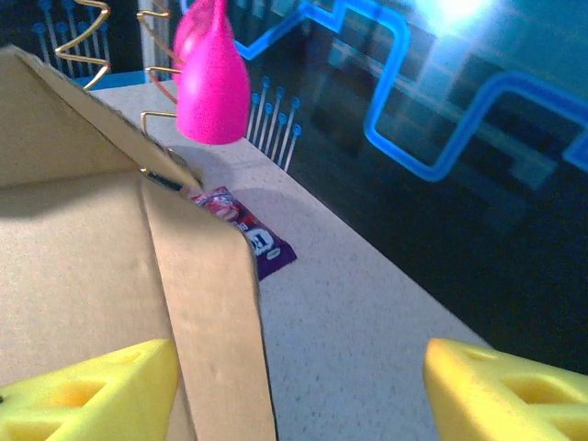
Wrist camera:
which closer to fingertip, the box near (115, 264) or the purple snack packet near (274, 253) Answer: The box.
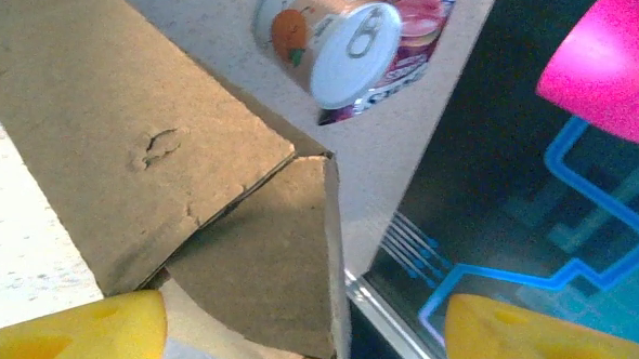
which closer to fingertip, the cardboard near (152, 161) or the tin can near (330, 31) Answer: The cardboard.
